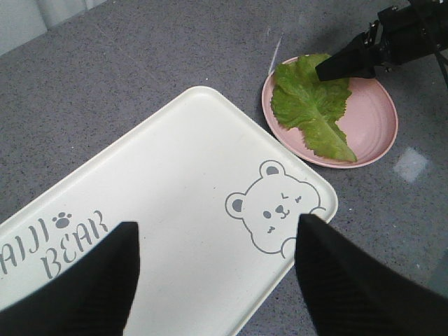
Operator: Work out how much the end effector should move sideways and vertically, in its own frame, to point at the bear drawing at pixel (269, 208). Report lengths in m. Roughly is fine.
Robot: 0.07 m to the right and 0.16 m down
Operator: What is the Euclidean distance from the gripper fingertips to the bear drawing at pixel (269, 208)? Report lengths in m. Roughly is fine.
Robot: 0.33 m
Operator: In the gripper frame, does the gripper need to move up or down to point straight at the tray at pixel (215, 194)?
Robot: down
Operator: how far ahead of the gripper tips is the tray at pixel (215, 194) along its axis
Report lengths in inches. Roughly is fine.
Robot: 11 in
